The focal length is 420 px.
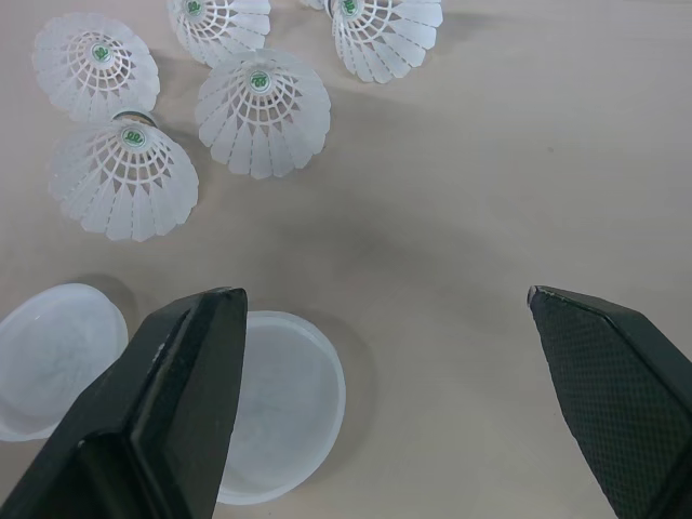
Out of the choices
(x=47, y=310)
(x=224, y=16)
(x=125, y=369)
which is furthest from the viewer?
(x=224, y=16)

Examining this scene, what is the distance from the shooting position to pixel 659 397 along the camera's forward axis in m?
0.061

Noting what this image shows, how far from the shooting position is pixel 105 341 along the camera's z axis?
0.179 metres

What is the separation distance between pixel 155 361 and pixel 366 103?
0.194m

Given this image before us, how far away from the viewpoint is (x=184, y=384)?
0.061 m

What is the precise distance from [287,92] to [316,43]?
4.9 centimetres

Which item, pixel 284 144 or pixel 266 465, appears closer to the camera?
pixel 266 465

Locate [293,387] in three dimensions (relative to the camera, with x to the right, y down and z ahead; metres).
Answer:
(-0.020, 0.046, 0.155)

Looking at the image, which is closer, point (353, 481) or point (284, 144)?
point (353, 481)

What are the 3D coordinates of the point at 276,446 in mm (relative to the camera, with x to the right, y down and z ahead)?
(-25, 64, 147)

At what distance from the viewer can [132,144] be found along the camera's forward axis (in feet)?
0.727

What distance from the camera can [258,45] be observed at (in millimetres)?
258

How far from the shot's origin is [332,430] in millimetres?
146

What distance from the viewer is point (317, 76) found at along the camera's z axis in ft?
0.764

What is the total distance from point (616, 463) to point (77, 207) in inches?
9.59

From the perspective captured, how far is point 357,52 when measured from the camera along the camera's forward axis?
0.792 feet

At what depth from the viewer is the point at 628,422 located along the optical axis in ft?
0.218

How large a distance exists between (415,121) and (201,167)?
112mm

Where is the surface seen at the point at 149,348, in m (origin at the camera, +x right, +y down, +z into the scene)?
(-0.030, 0.013, 0.065)

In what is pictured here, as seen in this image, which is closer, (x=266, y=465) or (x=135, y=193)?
(x=266, y=465)

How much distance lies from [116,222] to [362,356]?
0.143m

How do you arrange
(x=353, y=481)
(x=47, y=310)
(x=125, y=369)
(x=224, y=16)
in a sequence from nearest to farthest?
1. (x=125, y=369)
2. (x=353, y=481)
3. (x=47, y=310)
4. (x=224, y=16)
